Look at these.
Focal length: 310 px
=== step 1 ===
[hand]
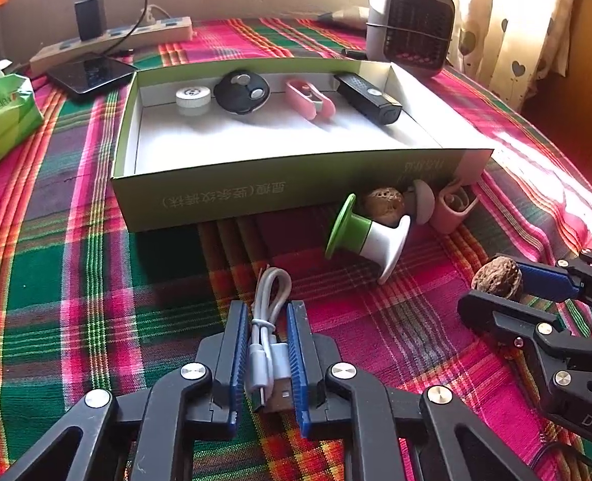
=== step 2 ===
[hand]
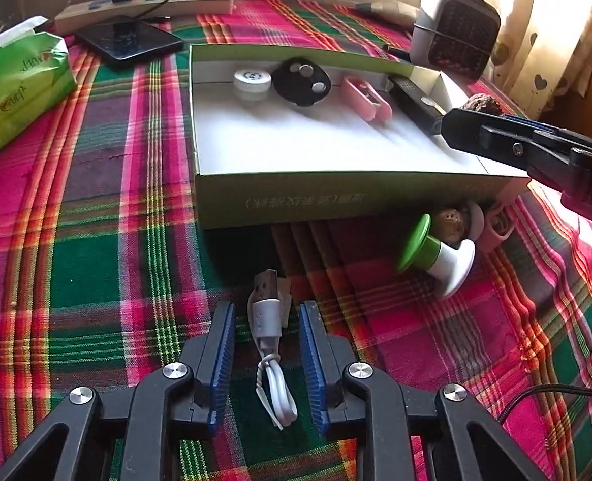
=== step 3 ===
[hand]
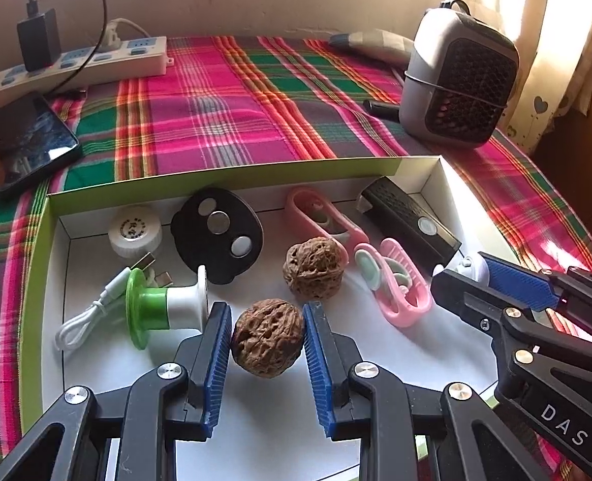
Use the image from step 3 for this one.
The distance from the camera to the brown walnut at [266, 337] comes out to 4 in.
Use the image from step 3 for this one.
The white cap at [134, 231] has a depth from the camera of 5 in.
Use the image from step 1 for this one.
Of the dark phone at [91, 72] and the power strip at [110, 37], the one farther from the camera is the power strip.
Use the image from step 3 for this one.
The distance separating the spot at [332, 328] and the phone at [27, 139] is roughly 10 in.
